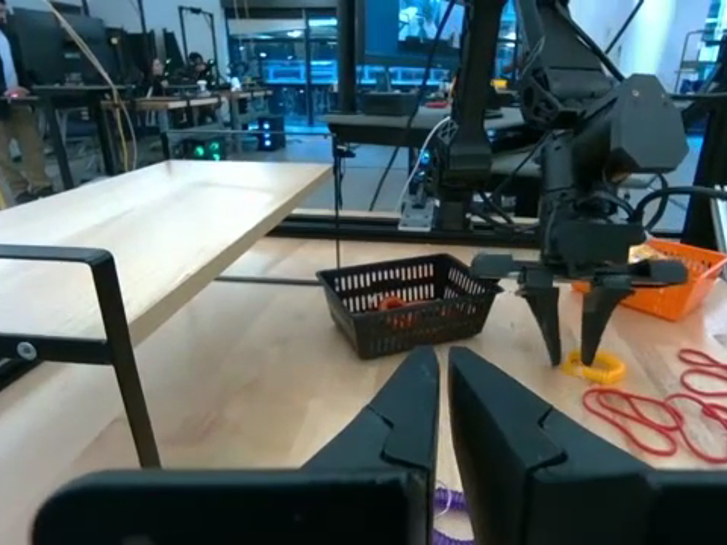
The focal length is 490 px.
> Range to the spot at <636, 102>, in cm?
34.4 centimetres
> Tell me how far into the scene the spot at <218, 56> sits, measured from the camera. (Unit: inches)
155.3 inches
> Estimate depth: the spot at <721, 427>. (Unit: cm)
34.8 centimetres
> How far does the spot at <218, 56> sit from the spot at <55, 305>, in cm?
422.2 centimetres
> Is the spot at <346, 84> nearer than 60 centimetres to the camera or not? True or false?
False
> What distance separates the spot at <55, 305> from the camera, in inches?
8.6 inches
